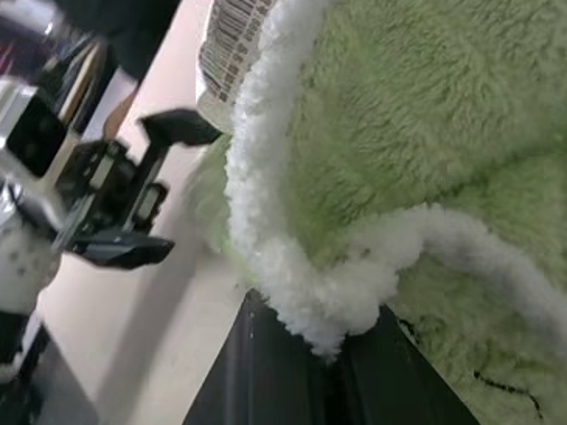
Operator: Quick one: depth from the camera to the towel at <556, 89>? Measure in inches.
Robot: approximately 3.9 inches
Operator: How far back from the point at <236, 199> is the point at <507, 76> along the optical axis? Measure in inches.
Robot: approximately 0.9 inches
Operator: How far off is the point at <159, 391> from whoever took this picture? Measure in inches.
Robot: approximately 14.4 inches
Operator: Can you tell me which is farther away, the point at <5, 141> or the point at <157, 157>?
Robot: the point at <157, 157>
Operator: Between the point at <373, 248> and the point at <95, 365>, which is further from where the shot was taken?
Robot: the point at <95, 365>
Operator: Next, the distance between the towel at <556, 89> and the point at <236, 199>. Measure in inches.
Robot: approximately 2.3 inches
